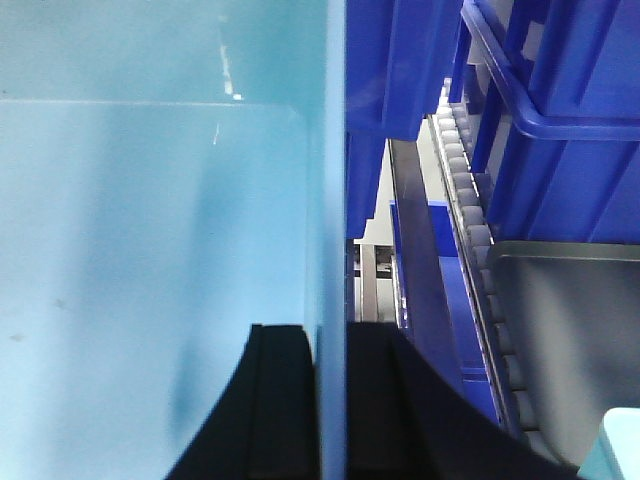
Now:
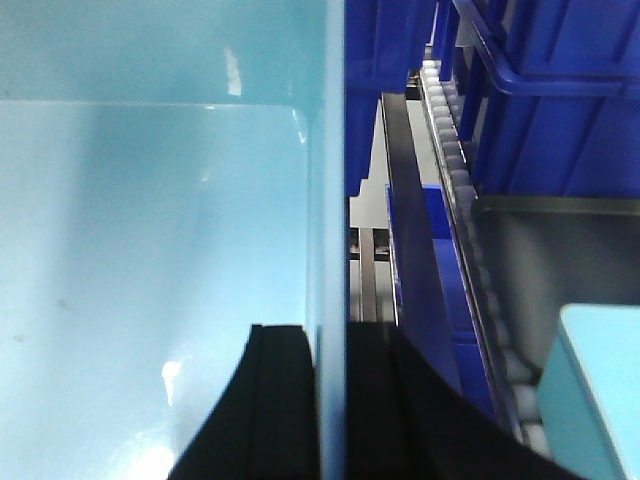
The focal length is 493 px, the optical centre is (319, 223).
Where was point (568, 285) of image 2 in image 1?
[596, 351]
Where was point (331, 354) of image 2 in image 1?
moved
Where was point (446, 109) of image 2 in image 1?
[456, 134]
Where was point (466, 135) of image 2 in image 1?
[479, 166]
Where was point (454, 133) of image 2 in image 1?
[465, 162]
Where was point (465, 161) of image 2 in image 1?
[478, 195]
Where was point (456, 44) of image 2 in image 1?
[468, 62]
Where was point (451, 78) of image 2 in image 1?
[461, 99]
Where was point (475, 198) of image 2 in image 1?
[490, 242]
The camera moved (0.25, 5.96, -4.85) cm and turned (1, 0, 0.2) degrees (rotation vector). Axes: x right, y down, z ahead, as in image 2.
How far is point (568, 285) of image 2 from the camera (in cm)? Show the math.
Same point in image 1: (596, 351)
Lens distortion: small
Corrected for the turn = (596, 351) rotated by (-1, 0, -0.2) degrees = (598, 359)
Shift in y = 359 - 285 = 74 px
Pixels from centre = 359 - 223 = 136 px
Depth = (focal length * move down - pixels from centre * move ahead) / shift = (493 * 5.96 - 136 * (-4.85)) / 74 = (2938.28 - (-659.6)) / 74 = 3597.88 / 74 = 48.6 cm
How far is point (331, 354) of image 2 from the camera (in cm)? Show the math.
Same point in image 1: it moved, so can't triangulate
Depth by eye: about 9.5 cm
